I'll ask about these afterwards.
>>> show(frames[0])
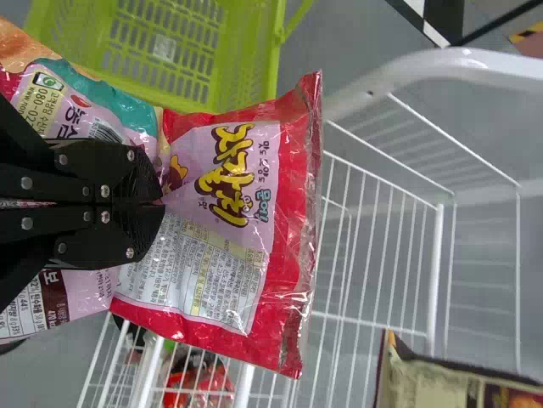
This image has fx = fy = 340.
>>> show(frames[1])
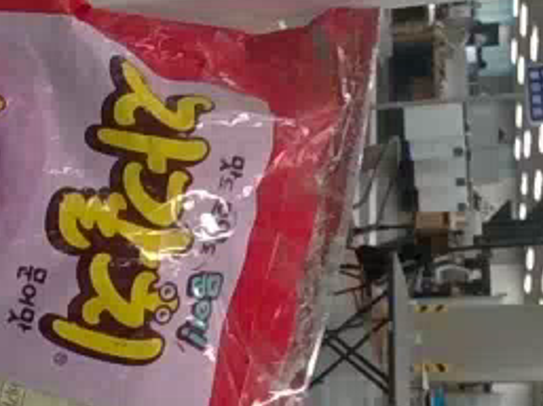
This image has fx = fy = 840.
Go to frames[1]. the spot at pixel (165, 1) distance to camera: 22.9 cm
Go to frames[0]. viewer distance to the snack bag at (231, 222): 17.0 cm
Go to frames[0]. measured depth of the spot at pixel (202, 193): 17.0 cm
